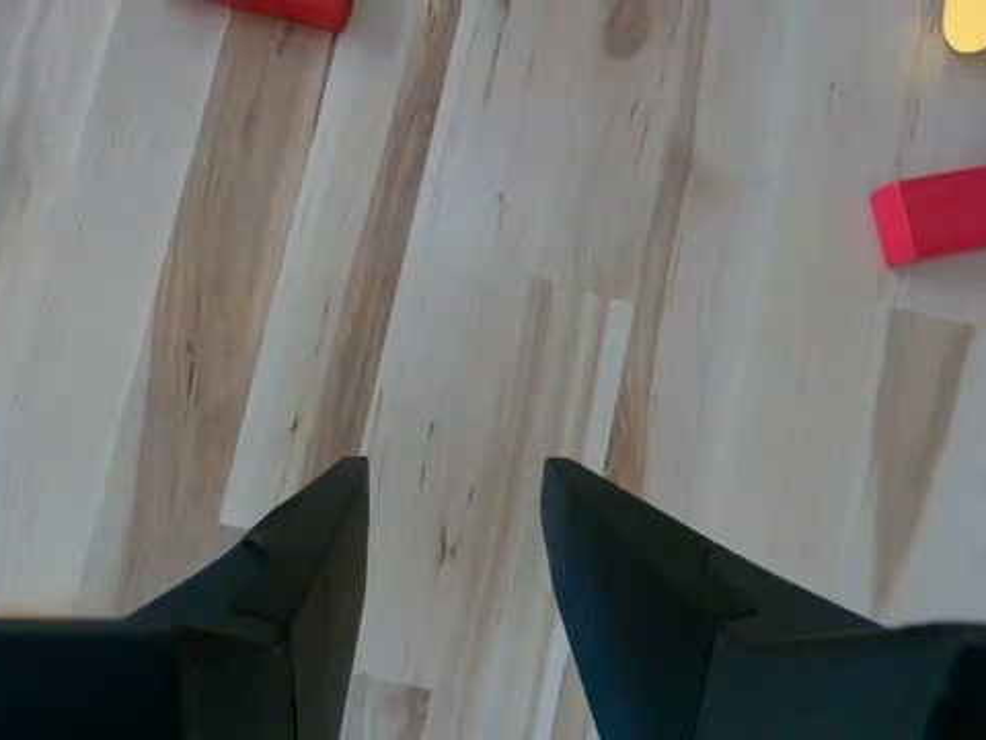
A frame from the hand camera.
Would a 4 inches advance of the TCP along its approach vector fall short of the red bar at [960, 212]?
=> Yes
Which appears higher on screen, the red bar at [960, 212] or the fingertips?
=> The red bar at [960, 212]
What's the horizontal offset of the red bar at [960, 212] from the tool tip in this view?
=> 7 inches right
